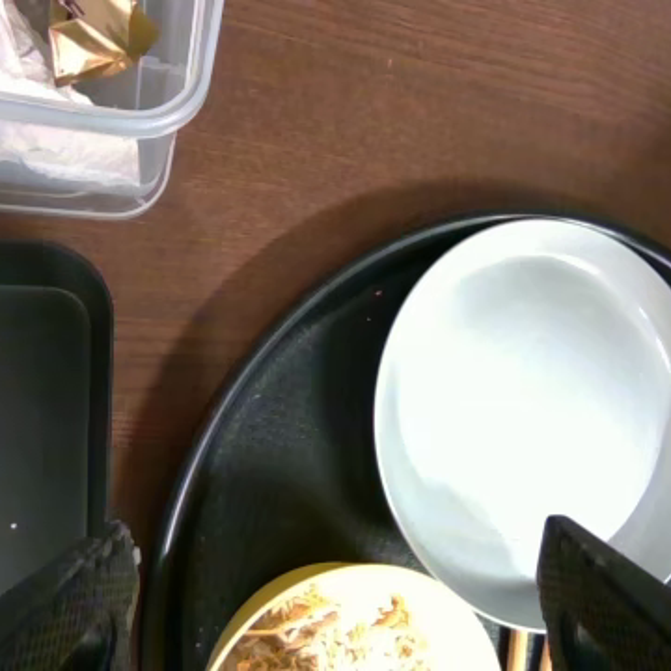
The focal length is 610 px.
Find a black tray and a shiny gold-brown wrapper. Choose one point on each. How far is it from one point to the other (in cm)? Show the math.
Black tray: pixel (276, 509), depth ≈ 25.8 cm
Shiny gold-brown wrapper: pixel (103, 30), depth ≈ 22.5 cm
Difference across the image ≈ 19.8 cm
Depth difference = 25.8 - 22.5 = 3.3 cm
Straight-line distance = √(difference across the image² + depth difference²) = √(19.8² + 3.3²) = 20.1 cm
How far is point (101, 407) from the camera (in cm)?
23.3
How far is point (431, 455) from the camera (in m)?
0.277
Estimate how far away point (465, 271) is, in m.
0.285
